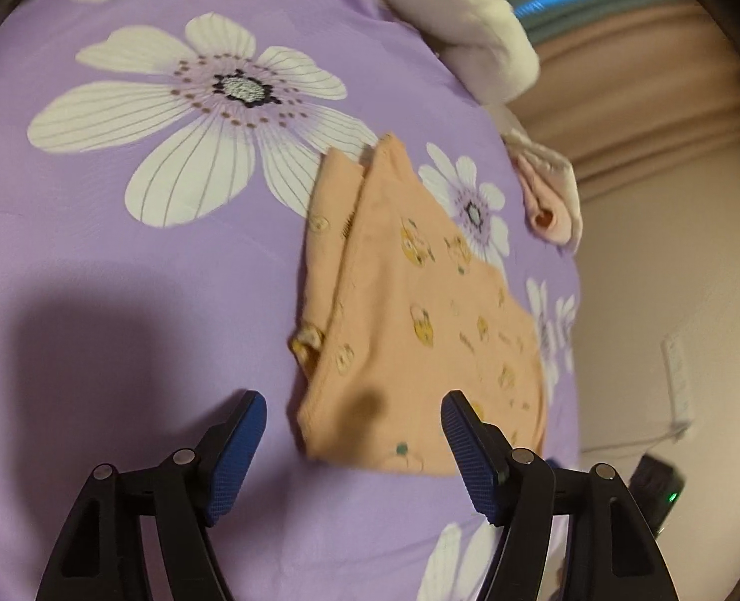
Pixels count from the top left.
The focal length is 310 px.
the surface at <130, 215> or the surface at <262, 92> in front: The surface at <130, 215>
the surface at <569, 355> observed depth: 740 millimeters
point-to-point distance the surface at <250, 290>–the surface at <224, 533>: 106 millimeters
farthest of the surface at <403, 99> and the surface at <250, 290>: The surface at <403, 99>
